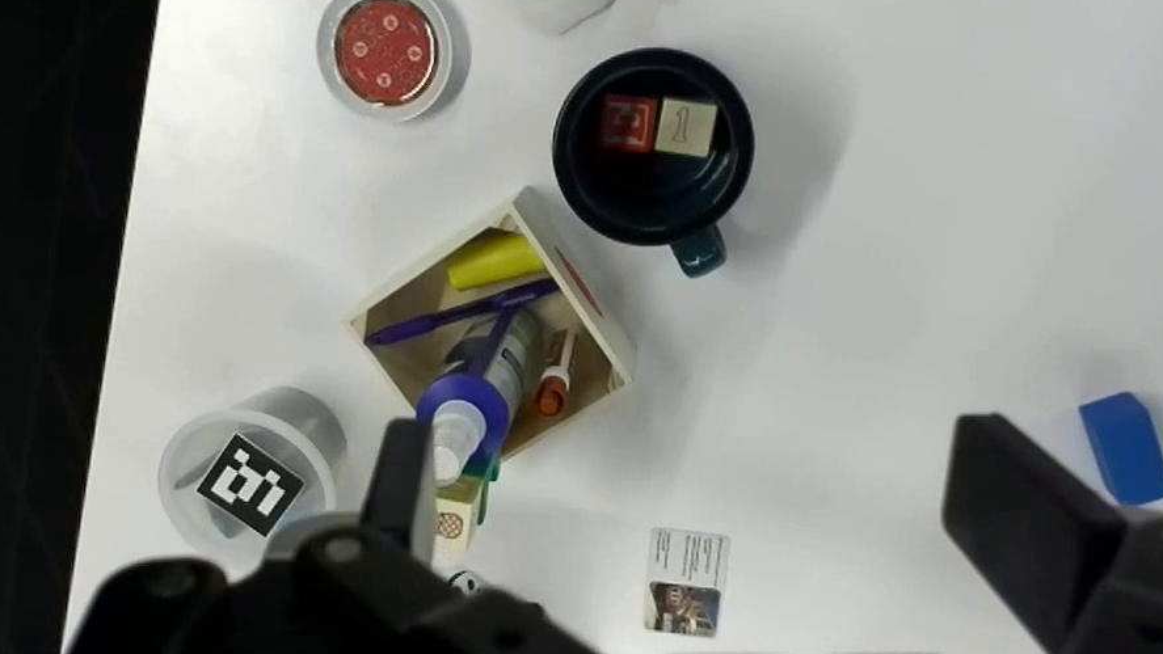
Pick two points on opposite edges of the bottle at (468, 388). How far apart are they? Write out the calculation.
Physical span ≈ 4.5 cm
Opposite edges: (438, 375), (515, 410)
Span in pixels = sqrt((515 - 438)^2 + (410 - 375)^2) = 85 px
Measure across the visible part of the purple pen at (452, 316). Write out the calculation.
Physical span ≈ 12.4 cm
Opposite edges: (367, 343), (556, 284)
Span in pixels = sqrt((556 - 367)^2 + (343 - 284)^2) = 198 px
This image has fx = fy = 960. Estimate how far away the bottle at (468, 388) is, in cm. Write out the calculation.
Distance from the camera = focal length * physical span / span in pixels = 960 * 4.5 / 85 = 50.8 cm
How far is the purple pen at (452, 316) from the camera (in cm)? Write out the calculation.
Distance from the camera = focal length * physical span / span in pixels = 960 * 12.4 / 198 = 60.1 cm
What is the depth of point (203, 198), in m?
0.644
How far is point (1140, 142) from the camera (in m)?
0.542
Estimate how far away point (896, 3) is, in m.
0.540
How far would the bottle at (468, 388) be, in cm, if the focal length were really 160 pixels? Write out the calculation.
Distance from the camera = focal length * physical span / span in pixels = 160 * 4.5 / 85 = 8.5 cm
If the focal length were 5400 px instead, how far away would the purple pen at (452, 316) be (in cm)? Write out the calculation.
Distance from the camera = focal length * physical span / span in pixels = 5400 * 12.4 / 198 = 338.2 cm
